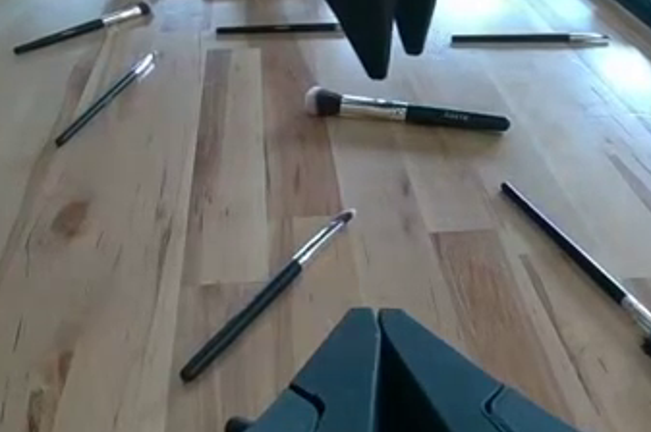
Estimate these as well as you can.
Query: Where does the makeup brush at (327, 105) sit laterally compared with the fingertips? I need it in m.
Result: Should be 0.010 m left.
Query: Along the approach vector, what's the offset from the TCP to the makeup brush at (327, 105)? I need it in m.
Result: Roughly 0.344 m ahead of the tips.
